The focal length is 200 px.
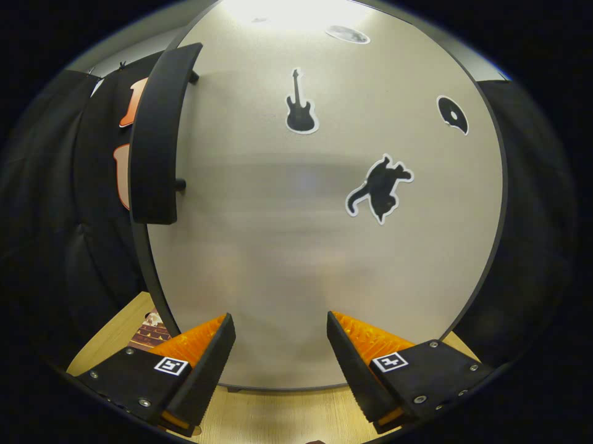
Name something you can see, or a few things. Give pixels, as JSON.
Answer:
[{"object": "door", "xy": [313, 246]}, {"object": "handle", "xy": [158, 135]}, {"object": "cat sticker", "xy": [378, 187]}, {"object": "guitar sticker", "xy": [296, 107]}]

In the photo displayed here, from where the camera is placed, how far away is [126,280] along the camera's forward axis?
51.8 cm

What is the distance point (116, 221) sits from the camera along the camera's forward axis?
47.1 centimetres

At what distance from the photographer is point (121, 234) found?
1.620 ft

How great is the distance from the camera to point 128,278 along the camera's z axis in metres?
0.528

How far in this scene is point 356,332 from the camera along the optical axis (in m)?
0.104

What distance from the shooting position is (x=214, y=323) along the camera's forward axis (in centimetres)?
11.8

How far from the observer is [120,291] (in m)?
0.482

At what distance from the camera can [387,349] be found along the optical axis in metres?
0.077
